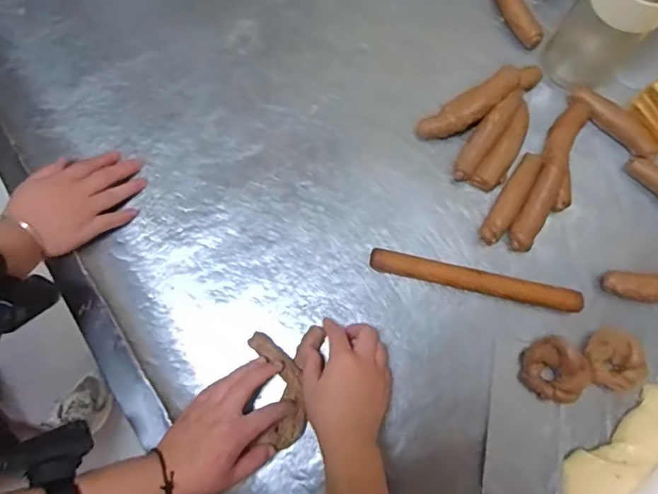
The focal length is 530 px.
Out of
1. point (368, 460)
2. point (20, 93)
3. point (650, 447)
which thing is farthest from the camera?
point (20, 93)

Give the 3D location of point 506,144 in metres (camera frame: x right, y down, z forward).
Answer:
(0.214, -0.123, 0.640)

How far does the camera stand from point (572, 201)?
2.088 feet

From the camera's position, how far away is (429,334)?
2.016 ft

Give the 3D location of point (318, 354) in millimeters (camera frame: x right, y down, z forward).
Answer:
(-12, 116, 573)

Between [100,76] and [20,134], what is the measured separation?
4.80 inches

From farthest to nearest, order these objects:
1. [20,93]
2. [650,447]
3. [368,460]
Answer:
[20,93], [650,447], [368,460]

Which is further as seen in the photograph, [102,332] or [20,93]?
[20,93]

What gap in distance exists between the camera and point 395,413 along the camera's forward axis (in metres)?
0.592

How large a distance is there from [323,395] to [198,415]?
131mm

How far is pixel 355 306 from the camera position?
616 mm

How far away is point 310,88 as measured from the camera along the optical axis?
0.671 metres

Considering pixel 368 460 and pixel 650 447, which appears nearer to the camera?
pixel 368 460

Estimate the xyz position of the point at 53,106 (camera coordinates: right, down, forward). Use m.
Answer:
(-0.346, -0.176, 0.666)

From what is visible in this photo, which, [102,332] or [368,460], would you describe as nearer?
[368,460]

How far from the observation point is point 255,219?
2.081 feet

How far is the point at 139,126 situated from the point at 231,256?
0.669 ft

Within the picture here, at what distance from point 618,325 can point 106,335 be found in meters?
0.582

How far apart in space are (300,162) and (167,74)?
0.658 feet

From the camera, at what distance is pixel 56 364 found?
51.36 inches

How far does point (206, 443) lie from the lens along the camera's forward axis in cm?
50.6

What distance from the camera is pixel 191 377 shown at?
1.945 feet

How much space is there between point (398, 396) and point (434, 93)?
1.228 ft
